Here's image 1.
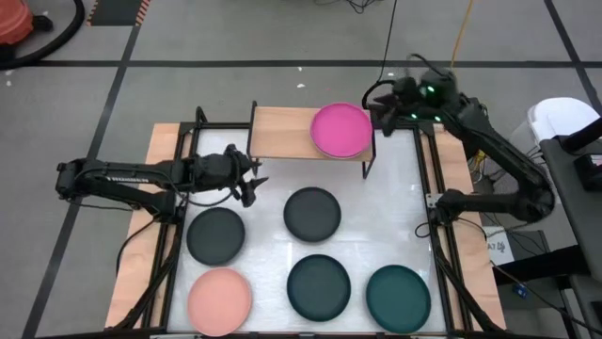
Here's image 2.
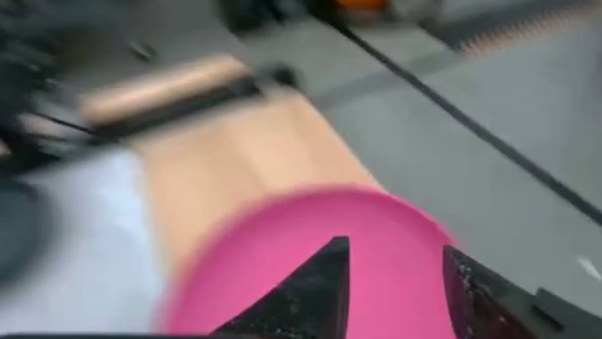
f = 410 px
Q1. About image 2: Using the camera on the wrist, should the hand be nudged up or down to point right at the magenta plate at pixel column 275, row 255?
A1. In image space, the end effector points at the magenta plate at pixel column 275, row 255 after moving down.

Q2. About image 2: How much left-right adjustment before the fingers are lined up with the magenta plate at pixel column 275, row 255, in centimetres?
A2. For the fingers to line up with the magenta plate at pixel column 275, row 255, the hand should shift 6.3 cm left.

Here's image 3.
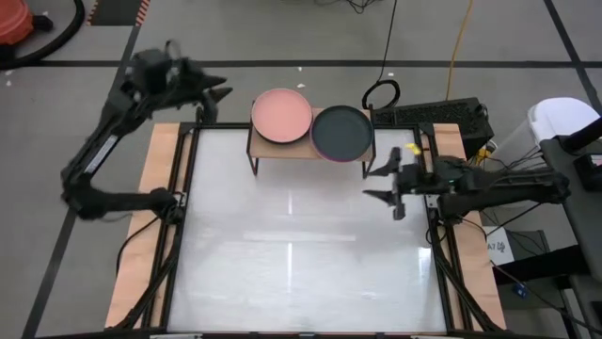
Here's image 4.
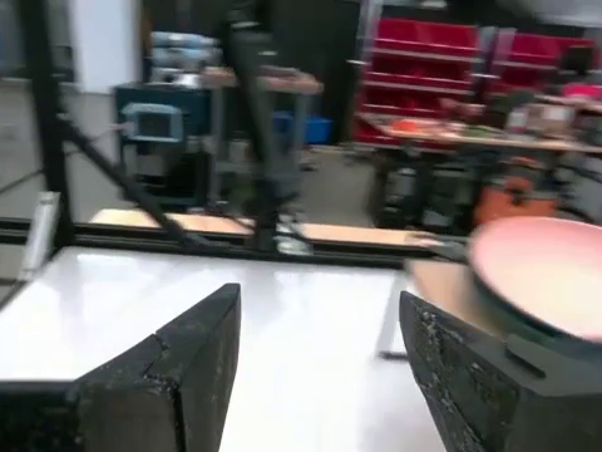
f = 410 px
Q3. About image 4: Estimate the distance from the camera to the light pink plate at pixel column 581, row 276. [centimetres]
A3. The light pink plate at pixel column 581, row 276 lies at roughly 38.6 cm from the camera.

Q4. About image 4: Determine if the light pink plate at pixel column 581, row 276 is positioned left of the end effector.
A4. No.

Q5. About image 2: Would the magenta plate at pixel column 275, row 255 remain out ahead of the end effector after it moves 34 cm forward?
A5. No.

